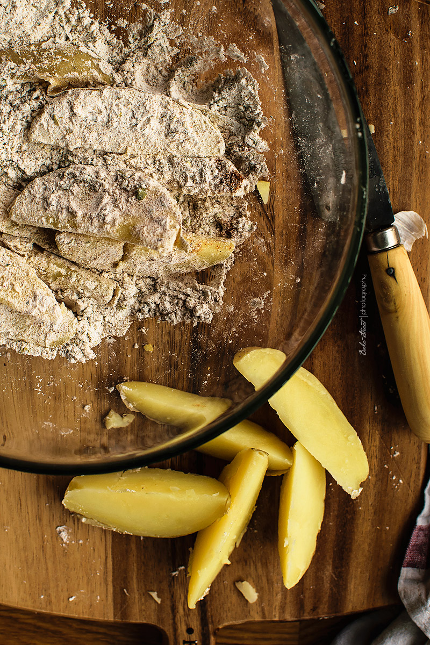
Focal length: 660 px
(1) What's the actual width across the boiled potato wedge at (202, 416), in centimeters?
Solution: 2.7 centimeters
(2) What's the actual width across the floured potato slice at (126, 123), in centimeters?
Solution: 2.8 centimeters
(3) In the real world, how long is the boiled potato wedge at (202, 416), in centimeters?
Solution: 9.2 centimeters
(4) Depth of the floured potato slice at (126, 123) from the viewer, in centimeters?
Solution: 28.9 centimeters
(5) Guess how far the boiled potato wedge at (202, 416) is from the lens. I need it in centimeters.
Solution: 30.9 centimeters
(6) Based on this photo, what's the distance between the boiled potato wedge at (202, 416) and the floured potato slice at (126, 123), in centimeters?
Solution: 13.7 centimeters
